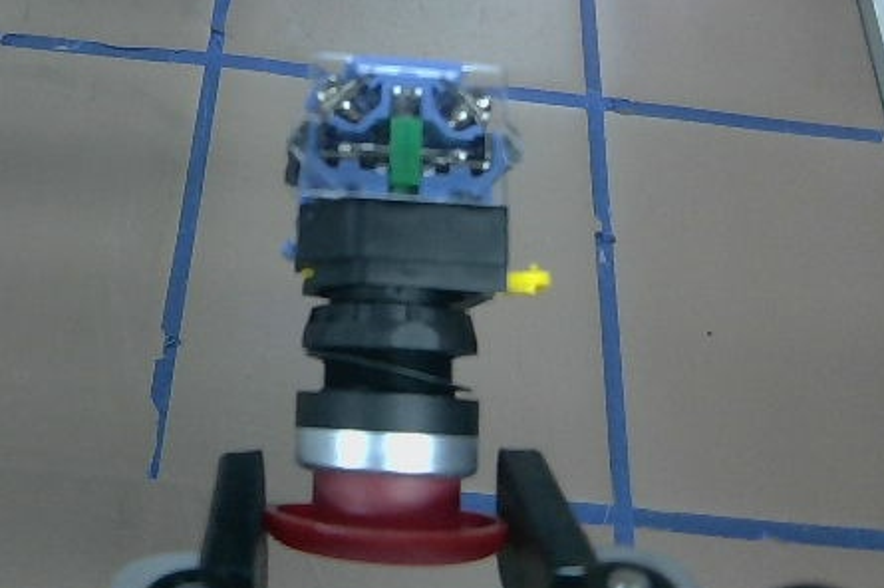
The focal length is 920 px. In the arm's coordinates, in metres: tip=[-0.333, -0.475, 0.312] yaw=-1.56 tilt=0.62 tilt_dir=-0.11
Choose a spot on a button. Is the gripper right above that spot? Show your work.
Button: at (398, 273)
Where the gripper would land: (379, 506)
Gap right in the image ≈ -0.002 m
Gap up in the image ≈ 0.026 m
Image right, in the arm's axes = (cos(yaw), sin(yaw)) = (cos(-1.56), sin(-1.56)) = (0.011, -1.000)
Image up, in the arm's axes = (-sin(yaw), cos(yaw)) = (1.000, 0.011)
Move = gap right · image right + gap up · image up = -0.002 · (0.011, -1.000) + 0.026 · (1.000, 0.011) = (0.026, 0.002) m
New position = tip + move = (-0.333, -0.475) + (0.026, 0.002) = (-0.307, -0.473) m
Distance to move = √(0.026² + 0.002²) = 0.026 m
Lined up (within 0.02 m)? 0.026 ≥ 0.02, so no
